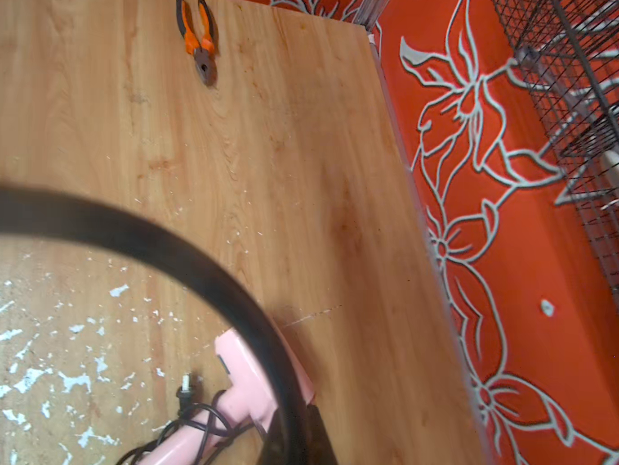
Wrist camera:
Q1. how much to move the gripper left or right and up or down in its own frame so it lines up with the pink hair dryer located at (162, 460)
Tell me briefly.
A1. Shift 130 millimeters left and 211 millimeters down.

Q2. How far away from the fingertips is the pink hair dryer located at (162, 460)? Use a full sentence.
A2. The pink hair dryer located at (162, 460) lies roughly 273 millimeters from the fingertips.

